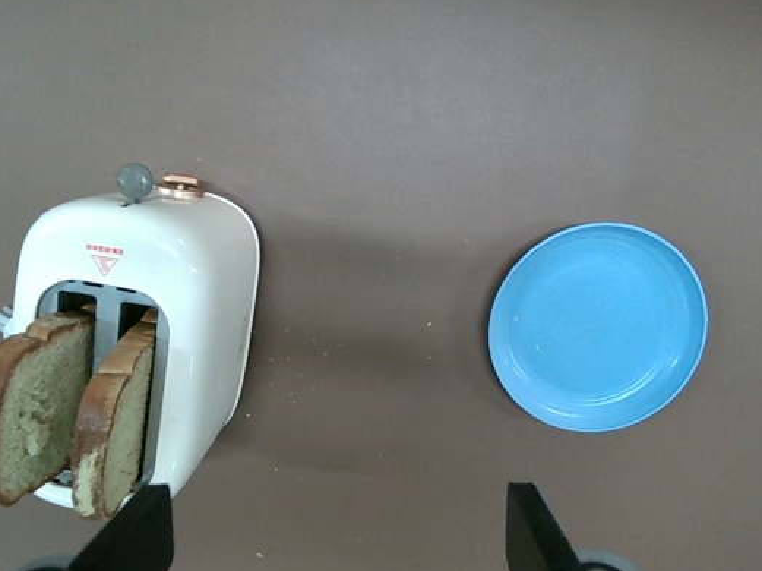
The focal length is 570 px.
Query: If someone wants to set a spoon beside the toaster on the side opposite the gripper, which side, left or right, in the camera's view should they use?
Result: left
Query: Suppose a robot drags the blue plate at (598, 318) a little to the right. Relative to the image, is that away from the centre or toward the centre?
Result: away from the centre
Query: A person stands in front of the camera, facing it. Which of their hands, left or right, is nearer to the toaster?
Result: right
